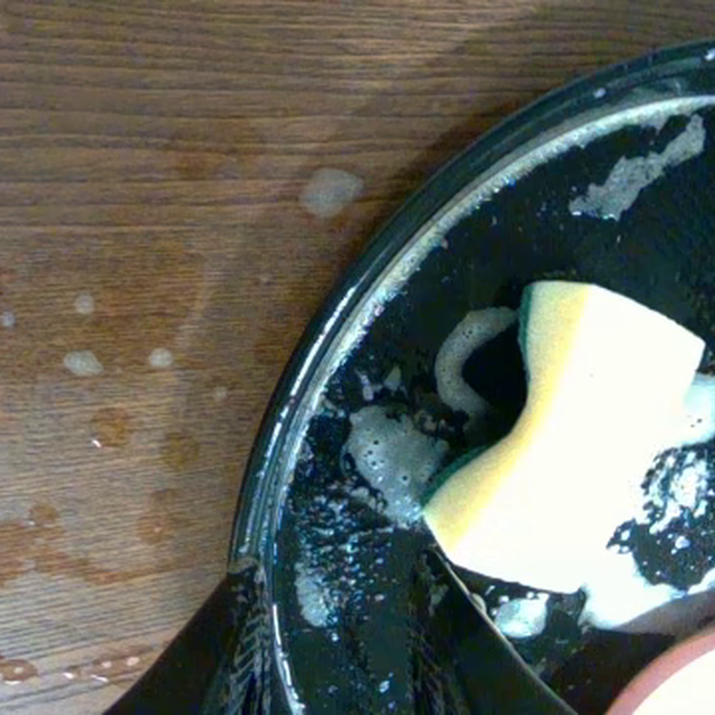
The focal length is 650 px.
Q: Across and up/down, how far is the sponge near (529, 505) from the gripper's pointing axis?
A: 5.7 centimetres right, then 5.3 centimetres down.
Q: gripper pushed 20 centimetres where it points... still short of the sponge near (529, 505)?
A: No.
